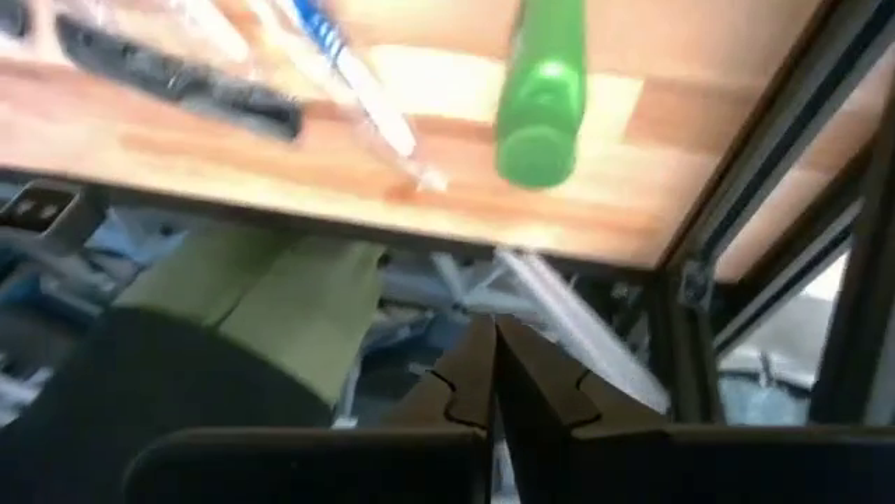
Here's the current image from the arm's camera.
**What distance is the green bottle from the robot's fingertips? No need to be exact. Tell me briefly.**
Distance from the claw tips to the green bottle is estimated at 0.07 m.

